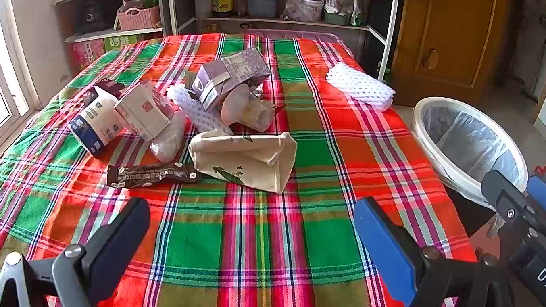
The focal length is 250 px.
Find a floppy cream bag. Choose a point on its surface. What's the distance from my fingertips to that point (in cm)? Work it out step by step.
Where the fingertips would meet: at (250, 191), depth ≈ 13.1 cm
Floppy cream bag: at (244, 157), depth ≈ 22.2 cm
Ahead = object depth - fingertip depth = 22.2 - 13.1 = 9.1 cm
Right of the fingertips ≈ -0.6 cm
Down from the fingertips ≈ -0.7 cm
Total distance = √(ahead² + right² + down²) = √(9.1² + (-0.6)² + (-0.7)²) = 9.1 cm
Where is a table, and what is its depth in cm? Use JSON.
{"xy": [239, 284], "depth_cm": 14.7}
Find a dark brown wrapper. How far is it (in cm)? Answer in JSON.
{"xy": [152, 173], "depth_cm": 22.0}
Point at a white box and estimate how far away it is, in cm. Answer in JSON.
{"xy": [144, 112], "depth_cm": 22.2}
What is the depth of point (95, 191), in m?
0.21
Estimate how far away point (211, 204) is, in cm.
20.4
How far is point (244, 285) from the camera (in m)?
0.15
